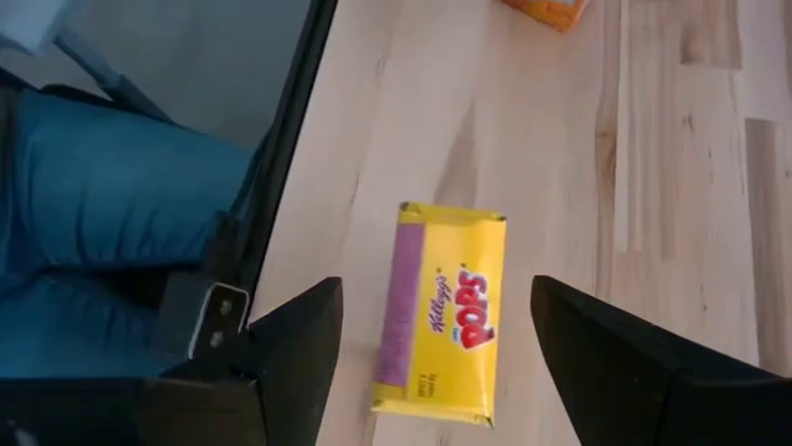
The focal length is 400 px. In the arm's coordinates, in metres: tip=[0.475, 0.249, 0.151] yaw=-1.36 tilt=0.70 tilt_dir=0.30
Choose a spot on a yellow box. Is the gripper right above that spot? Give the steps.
Yellow box: pixel (438, 351)
Spot straight below the gripper: (441, 304)
Error right in the picture ≈ -0.001 m
Error up in the picture ≈ -0.015 m
Picture right, in the arm's axes = (cos(yaw), sin(yaw)) = (cos(-1.36), sin(-1.36)) = (0.209, -0.978)
Picture up, in the arm's axes = (-sin(yaw), cos(yaw)) = (0.978, 0.209)
Move = error right × picture right + error up × picture up = -0.001 × (0.209, -0.978) + (-0.015) × (0.978, 0.209) = (-0.015, -0.002) m
New position = tip + move = (0.475, 0.249) + (-0.015, -0.002) = (0.460, 0.247) m
Distance to move = √((-0.015)² + (-0.002)²) = 0.015 m
Lined up (within 0.02 m)? 0.015 < 0.02, so yes
